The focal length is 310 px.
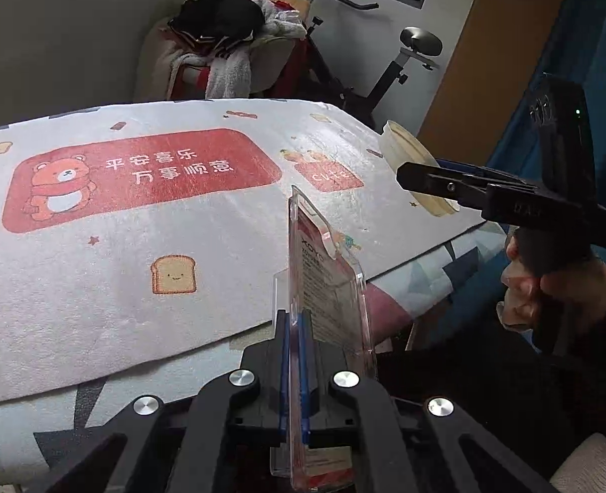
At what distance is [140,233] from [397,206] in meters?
0.351

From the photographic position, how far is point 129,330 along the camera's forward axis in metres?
0.203

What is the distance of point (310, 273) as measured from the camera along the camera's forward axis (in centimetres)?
15.5

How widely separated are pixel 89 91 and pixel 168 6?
0.512 m

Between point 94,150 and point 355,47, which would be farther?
point 355,47

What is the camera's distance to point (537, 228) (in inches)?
5.53

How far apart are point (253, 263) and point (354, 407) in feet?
0.745

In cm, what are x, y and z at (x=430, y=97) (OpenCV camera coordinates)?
(65.3, -74.7, 134.1)

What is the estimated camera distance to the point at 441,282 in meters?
0.356

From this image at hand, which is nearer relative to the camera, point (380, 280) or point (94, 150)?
point (380, 280)

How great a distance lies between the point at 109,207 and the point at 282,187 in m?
0.219

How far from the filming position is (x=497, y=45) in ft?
2.397

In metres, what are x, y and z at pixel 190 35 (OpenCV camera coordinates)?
(-0.432, -0.820, 0.936)

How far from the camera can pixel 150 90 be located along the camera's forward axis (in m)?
1.049

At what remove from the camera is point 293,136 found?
0.535 m

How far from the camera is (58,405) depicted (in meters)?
0.141

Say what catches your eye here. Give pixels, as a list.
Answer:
- clear blister pack (327, 286)

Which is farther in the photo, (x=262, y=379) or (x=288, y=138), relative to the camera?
(x=288, y=138)
